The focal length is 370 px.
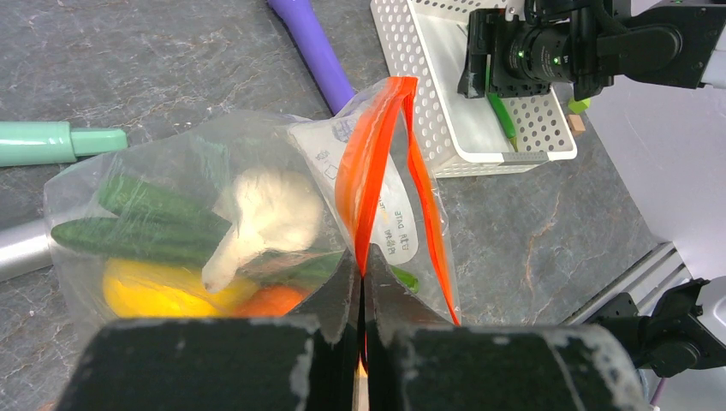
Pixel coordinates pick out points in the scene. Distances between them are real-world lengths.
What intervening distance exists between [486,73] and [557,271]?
28.5 centimetres

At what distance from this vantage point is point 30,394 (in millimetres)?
246

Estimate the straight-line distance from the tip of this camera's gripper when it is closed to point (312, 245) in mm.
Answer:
91

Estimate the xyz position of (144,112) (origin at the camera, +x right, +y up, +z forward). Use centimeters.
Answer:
(-20.6, 8.6, 33.8)

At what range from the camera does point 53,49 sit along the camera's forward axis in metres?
0.321

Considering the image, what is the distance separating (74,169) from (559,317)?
0.545m

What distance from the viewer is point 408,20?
17.45 inches

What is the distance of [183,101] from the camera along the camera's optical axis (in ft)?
1.171

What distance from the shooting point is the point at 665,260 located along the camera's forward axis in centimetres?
63.8

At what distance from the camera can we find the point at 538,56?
36.6 centimetres

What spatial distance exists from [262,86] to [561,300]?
46.3cm

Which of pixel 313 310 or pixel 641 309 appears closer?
pixel 313 310

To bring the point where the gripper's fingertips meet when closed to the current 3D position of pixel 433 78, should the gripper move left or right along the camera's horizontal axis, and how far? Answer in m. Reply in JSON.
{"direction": "right", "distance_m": 0.073}

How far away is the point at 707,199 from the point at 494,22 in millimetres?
495

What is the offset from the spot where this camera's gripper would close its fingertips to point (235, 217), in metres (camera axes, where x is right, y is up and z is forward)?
(-0.077, 0.012, 0.069)

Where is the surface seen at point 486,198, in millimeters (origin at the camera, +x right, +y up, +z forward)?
(157, 11, 495)

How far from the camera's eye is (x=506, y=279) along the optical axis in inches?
18.25

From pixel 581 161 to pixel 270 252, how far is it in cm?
59.2

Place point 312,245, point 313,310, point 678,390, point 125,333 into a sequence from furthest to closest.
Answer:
point 678,390, point 312,245, point 313,310, point 125,333

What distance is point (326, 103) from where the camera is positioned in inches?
16.94

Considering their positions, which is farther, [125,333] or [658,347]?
[658,347]

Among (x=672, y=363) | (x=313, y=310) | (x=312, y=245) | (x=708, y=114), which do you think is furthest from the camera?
(x=708, y=114)

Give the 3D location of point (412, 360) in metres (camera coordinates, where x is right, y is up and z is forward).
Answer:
(0.004, -0.014, 0.033)

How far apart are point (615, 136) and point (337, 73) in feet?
1.821

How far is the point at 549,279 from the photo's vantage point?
1.633 feet

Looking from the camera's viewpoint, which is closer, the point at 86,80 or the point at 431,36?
the point at 86,80

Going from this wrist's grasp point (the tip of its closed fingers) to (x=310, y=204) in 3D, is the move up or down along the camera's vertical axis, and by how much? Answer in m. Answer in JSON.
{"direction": "up", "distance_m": 0.020}
